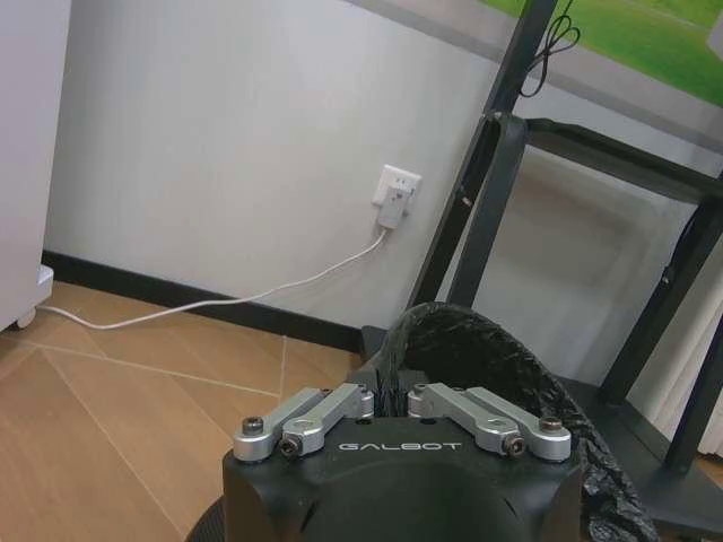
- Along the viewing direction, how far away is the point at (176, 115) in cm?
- Approximately 84.3 cm.
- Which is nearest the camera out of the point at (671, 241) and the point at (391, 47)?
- Pretty sure it's the point at (391, 47).
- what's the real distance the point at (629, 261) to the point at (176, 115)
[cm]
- Estimated: 106.0 cm.
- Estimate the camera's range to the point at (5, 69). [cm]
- Maybe 49.5 cm.
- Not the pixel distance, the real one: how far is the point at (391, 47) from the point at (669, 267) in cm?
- Best guess: 72.8 cm.
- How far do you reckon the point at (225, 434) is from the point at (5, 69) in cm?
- Looks like 54.1 cm.
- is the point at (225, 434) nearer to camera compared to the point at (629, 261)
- yes
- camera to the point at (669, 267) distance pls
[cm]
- The camera is 93.2 cm from the point at (669, 267).
